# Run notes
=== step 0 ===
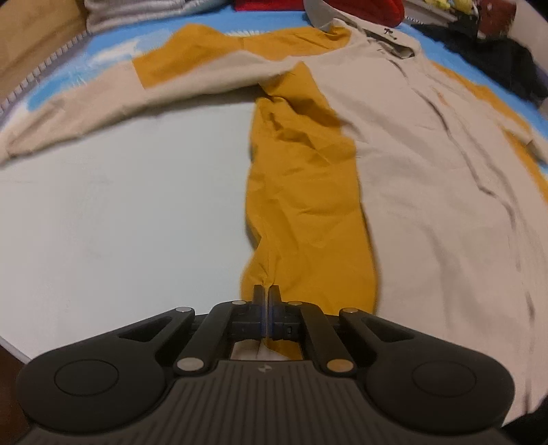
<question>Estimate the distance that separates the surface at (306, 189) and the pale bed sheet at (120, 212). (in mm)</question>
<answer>177</answer>
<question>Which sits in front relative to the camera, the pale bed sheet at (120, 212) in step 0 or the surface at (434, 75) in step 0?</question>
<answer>pale bed sheet at (120, 212) in step 0</answer>
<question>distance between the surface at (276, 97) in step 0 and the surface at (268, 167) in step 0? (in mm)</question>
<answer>117</answer>
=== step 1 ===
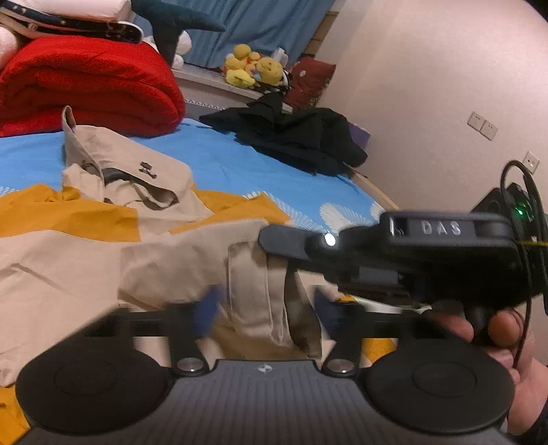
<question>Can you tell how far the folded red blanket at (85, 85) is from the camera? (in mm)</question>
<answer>423</answer>
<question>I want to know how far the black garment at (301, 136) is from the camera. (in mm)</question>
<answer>980</answer>
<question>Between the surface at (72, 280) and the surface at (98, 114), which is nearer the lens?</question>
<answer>surface at (72, 280)</answer>
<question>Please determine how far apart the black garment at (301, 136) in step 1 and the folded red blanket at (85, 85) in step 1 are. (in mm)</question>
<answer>801</answer>
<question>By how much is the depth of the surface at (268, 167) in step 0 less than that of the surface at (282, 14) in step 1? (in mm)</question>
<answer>1295</answer>
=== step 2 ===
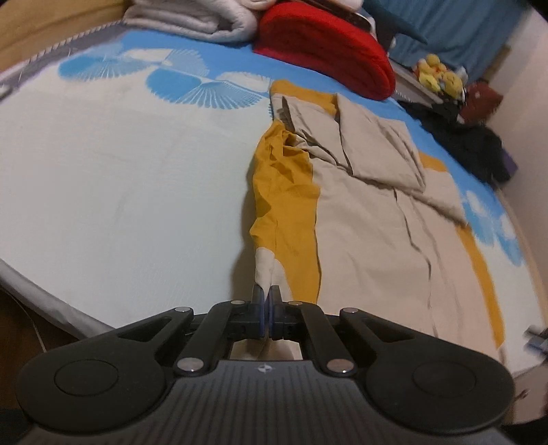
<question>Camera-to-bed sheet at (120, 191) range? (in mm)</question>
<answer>277</answer>
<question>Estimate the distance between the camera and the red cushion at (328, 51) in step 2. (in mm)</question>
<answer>748</answer>
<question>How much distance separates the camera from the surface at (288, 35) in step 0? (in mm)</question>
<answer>380</answer>
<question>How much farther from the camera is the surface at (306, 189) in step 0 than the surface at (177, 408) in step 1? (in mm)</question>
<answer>167</answer>
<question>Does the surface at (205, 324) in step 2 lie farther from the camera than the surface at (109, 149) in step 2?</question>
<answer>no</answer>
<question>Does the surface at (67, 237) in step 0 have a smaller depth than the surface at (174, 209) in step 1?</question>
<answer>yes</answer>
